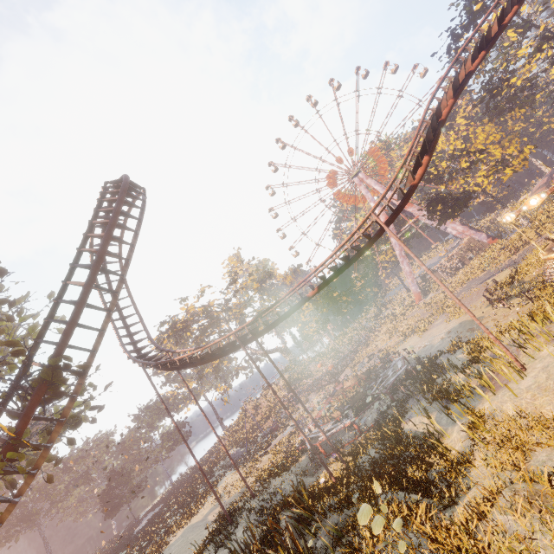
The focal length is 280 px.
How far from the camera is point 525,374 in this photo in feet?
37.3

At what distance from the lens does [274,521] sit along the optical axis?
41.8ft

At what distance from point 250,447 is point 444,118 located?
149ft

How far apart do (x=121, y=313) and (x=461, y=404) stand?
987 inches

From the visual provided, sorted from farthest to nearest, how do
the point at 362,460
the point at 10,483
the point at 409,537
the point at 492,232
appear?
the point at 492,232
the point at 362,460
the point at 10,483
the point at 409,537

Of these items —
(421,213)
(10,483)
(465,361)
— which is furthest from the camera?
(421,213)

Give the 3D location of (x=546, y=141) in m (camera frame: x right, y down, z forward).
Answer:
(74.47, -37.41, 76.50)

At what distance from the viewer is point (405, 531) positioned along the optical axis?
725 cm

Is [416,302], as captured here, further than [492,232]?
No

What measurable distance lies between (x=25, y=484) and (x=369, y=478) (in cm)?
1365

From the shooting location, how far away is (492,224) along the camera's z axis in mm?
67188

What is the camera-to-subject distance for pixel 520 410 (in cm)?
965

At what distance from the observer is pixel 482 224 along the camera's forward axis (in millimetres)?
78812

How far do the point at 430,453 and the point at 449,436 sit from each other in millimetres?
1195

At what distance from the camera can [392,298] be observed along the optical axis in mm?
78125

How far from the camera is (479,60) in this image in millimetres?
16469

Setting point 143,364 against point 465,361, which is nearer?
point 465,361

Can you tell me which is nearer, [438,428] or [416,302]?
[438,428]

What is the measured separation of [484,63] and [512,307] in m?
48.6

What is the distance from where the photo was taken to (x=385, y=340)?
1610 inches

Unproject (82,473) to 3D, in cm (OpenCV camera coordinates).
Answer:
(-3521, 3552, 5019)

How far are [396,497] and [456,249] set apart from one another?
51.2 metres

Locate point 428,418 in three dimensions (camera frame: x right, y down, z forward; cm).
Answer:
(739, 693, 1355)
